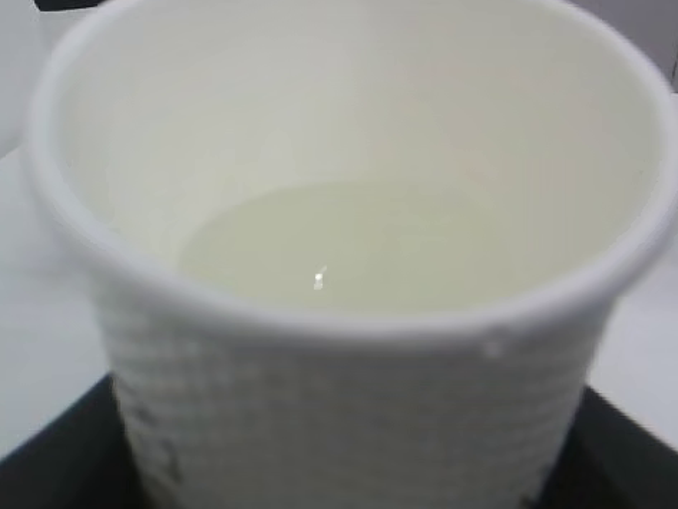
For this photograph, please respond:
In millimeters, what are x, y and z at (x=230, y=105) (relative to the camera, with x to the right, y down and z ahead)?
(-19, -26, 123)

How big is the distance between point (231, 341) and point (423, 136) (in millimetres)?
77

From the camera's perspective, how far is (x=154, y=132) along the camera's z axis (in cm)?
11.3

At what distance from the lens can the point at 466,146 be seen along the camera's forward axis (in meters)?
0.127

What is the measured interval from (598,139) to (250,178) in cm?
6.3

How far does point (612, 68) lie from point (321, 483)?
0.067 metres

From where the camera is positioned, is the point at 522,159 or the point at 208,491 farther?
the point at 522,159

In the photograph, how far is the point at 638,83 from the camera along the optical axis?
0.093 m

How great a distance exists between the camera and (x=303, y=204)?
5.48 inches

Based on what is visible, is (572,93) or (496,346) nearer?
(496,346)

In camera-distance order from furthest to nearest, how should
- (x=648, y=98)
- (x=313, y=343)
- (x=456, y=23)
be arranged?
(x=456, y=23)
(x=648, y=98)
(x=313, y=343)

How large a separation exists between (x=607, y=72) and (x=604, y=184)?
1.6 cm

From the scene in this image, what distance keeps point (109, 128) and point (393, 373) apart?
0.204 feet

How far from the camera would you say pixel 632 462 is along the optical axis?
82 mm

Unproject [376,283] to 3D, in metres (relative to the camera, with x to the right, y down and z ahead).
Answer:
(0.008, 0.006, 0.145)

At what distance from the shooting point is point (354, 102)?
0.427ft

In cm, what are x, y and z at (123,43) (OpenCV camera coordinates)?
(-3.2, -3.1, 10.3)

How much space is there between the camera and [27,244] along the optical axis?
44.3 cm

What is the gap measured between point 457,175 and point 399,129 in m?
0.014

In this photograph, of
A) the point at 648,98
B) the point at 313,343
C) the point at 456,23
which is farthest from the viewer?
the point at 456,23

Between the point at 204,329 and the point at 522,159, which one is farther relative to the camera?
the point at 522,159

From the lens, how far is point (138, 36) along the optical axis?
0.346 ft

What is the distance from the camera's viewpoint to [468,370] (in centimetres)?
6.7
